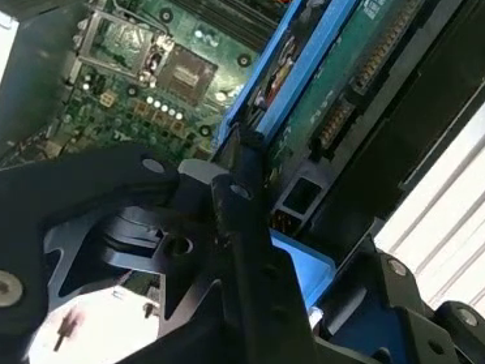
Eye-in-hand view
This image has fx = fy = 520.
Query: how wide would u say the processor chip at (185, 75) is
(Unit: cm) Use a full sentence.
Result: The estimated width of the processor chip at (185, 75) is 4.2 cm.
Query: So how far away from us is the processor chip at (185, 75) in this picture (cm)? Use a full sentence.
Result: The distance between the lens and the processor chip at (185, 75) is 45.6 cm.
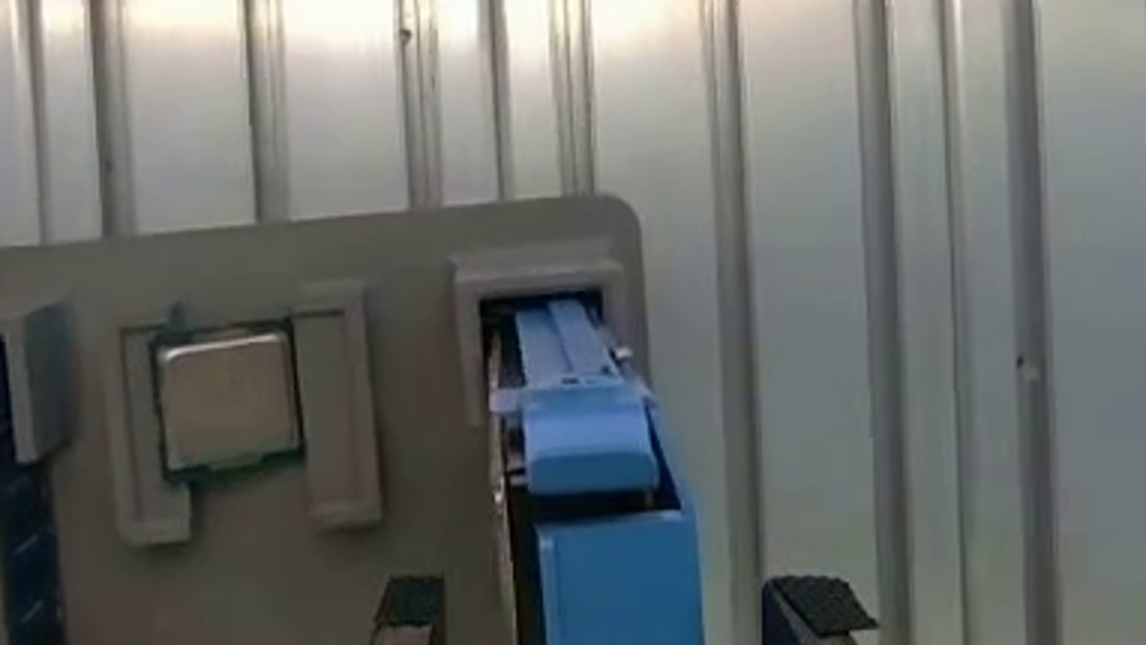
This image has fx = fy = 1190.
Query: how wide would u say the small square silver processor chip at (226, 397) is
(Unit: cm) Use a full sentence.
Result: The estimated width of the small square silver processor chip at (226, 397) is 3.2 cm.
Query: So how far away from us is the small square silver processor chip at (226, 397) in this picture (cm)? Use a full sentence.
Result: The distance between the lens and the small square silver processor chip at (226, 397) is 29.2 cm.
